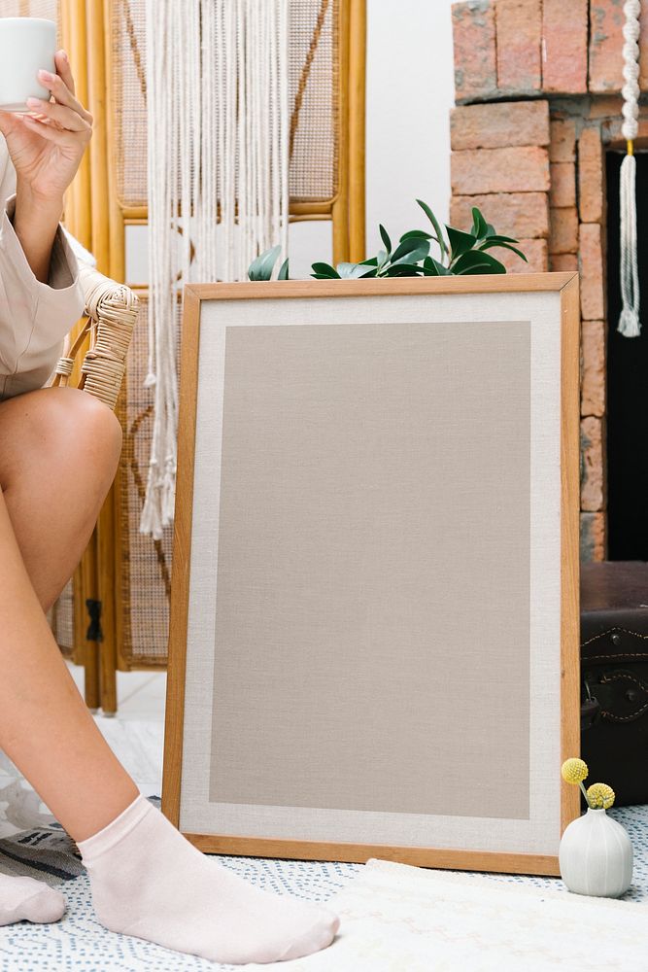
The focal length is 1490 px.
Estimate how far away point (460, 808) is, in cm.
148.2
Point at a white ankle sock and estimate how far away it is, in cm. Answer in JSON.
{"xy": [191, 896], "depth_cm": 131.1}
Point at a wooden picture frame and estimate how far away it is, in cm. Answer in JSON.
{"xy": [405, 618], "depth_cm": 151.2}
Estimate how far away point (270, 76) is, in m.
2.275
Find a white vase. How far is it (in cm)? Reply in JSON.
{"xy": [596, 855], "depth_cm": 140.3}
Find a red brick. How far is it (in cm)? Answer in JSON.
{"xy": [505, 213], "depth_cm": 229.9}
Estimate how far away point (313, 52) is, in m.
2.289
